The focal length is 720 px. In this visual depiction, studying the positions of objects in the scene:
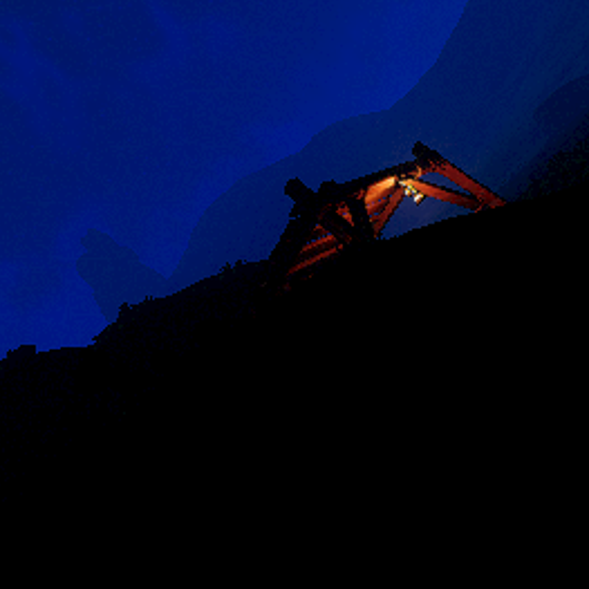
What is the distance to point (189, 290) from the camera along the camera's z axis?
17.5m

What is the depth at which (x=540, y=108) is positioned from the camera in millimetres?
57639

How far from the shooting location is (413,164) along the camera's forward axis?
42.8 feet

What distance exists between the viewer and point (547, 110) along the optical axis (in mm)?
57276
